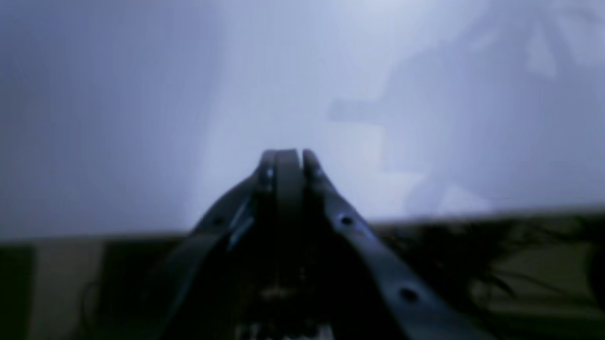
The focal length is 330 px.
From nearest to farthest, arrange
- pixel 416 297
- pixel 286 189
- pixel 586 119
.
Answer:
pixel 416 297, pixel 286 189, pixel 586 119

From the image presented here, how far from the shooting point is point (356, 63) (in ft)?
0.80

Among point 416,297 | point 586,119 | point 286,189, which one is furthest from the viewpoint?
point 586,119

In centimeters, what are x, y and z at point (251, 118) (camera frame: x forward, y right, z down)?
(23.1, -3.6, -3.7)

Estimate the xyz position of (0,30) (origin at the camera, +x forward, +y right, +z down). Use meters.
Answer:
(0.280, -0.270, -0.126)

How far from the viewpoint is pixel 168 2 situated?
28.1 centimetres

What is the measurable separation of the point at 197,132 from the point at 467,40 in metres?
0.20

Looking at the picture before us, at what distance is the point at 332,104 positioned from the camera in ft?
0.76

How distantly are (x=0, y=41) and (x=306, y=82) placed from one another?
27.6 centimetres

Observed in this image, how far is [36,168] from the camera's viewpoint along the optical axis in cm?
22.5

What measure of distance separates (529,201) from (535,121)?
0.182ft

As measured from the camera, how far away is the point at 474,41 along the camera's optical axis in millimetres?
240

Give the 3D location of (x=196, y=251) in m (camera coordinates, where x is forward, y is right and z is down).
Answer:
(0.070, -0.024, 0.018)

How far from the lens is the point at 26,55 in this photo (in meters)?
0.27

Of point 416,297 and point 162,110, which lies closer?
point 416,297

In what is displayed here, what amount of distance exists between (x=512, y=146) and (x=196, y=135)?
208 mm

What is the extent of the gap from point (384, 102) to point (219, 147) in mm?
118

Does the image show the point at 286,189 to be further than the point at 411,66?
No

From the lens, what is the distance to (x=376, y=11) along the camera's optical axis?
25.9cm

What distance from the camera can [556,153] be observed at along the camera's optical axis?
0.21 metres

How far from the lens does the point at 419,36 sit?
0.808 feet

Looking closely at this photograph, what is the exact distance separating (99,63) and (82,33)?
0.04 metres

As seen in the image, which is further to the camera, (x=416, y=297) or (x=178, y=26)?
(x=178, y=26)
